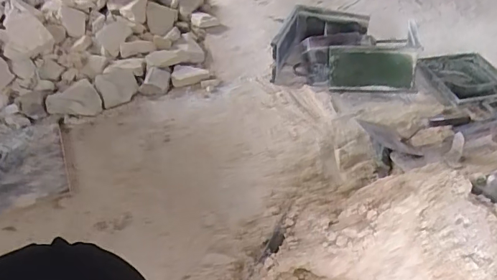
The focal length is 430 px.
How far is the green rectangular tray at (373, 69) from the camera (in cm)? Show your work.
Edge pixels: (329, 67), (415, 69)
Actual span ≈ 20.8 cm
Span in the image = √((415 - 329)² + (69 - 67)²) = 86 px
Distance from the camera = focal length × actual span / span in the image = 430 × 20.8 / 86 = 104.0 cm
